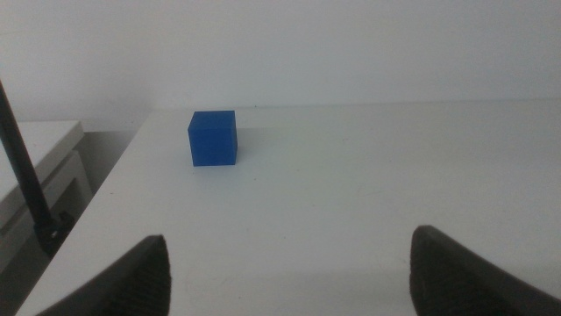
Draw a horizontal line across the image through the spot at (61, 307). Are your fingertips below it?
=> No.
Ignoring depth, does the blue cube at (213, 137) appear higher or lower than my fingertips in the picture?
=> Higher.
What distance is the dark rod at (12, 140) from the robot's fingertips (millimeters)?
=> 422 millimeters.
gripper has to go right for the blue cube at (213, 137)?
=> No.
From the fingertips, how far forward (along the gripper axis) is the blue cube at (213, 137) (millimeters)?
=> 348 millimeters.
